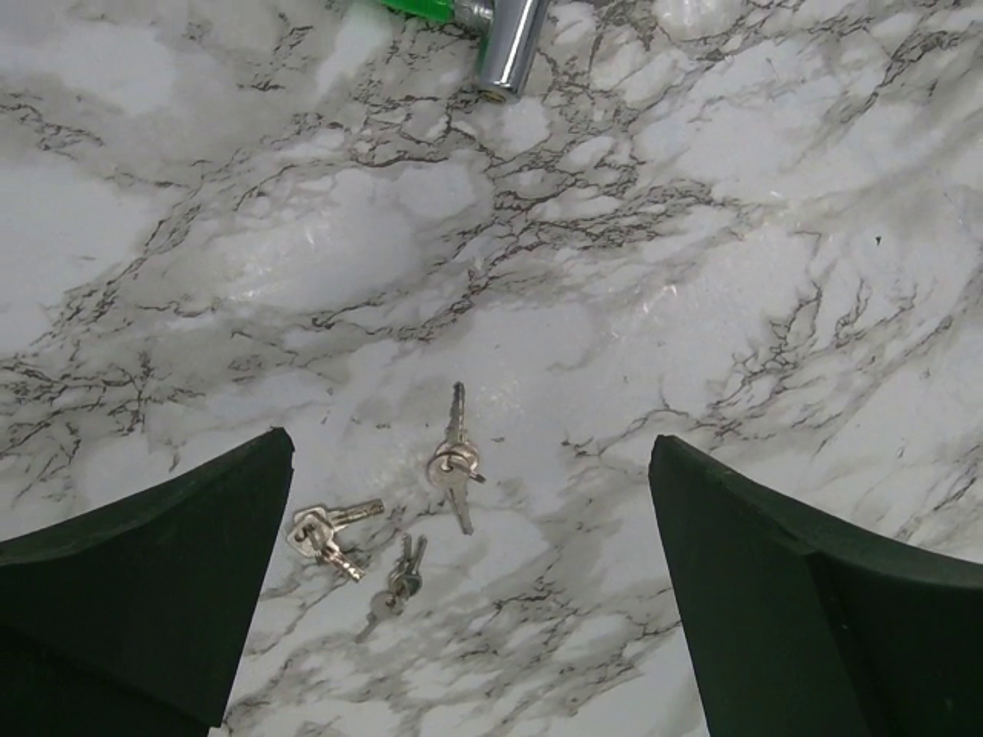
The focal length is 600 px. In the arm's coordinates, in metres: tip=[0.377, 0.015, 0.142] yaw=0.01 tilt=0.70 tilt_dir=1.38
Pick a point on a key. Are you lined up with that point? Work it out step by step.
Key: pixel (384, 607)
Spot straight below the gripper: (434, 364)
Gap right in the image: about -0.026 m
Gap up in the image: about -0.123 m
Image right, in the arm's axes = (cos(yaw), sin(yaw)) = (cos(0.01), sin(0.01)) = (1.000, 0.010)
Image up, in the arm's axes = (-sin(yaw), cos(yaw)) = (-0.010, 1.000)
Move = gap right * image right + gap up * image up = -0.026 * (1.000, 0.010) + (-0.123) * (-0.010, 1.000) = (-0.025, -0.123) m
Target = tip + move = (0.377, 0.015) + (-0.025, -0.123) = (0.352, -0.108) m
Length of the move = sqrt((-0.025)^2 + (-0.123)^2) = 0.126 m
Lined up (within 0.02 m)? 0.126 >= 0.02, so no
